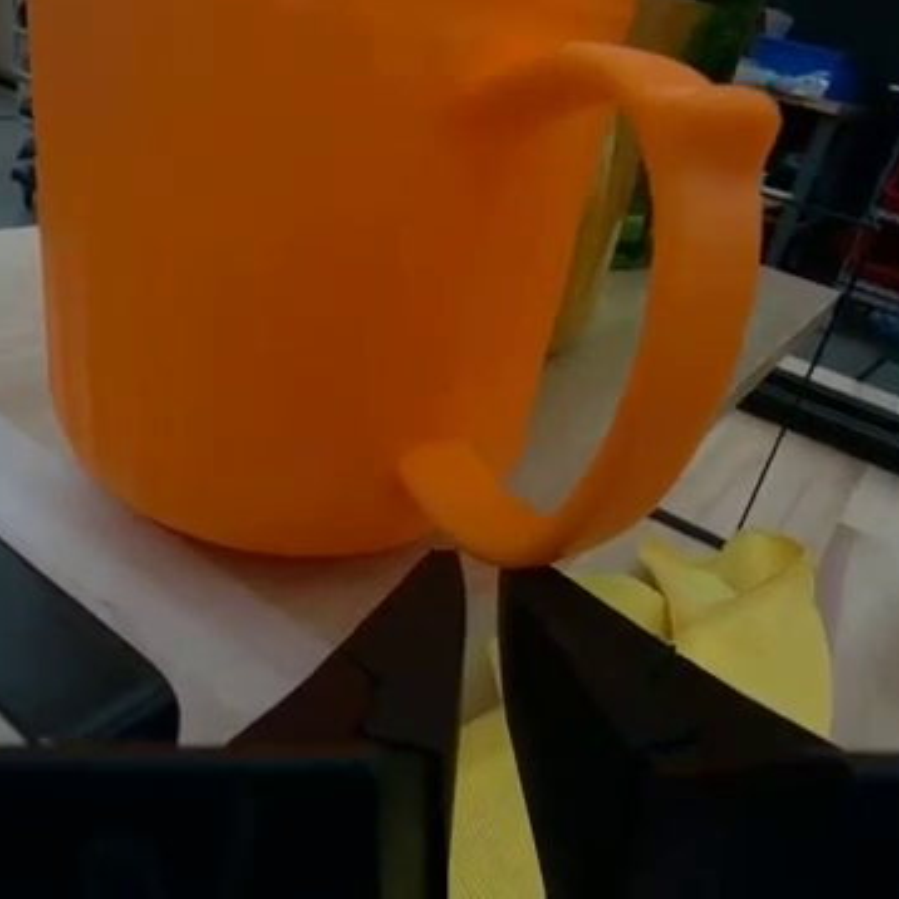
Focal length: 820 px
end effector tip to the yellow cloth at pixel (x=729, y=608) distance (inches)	10
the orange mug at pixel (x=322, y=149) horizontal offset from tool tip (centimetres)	left by 2
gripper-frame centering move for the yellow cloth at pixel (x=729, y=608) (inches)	right by 5, down by 5
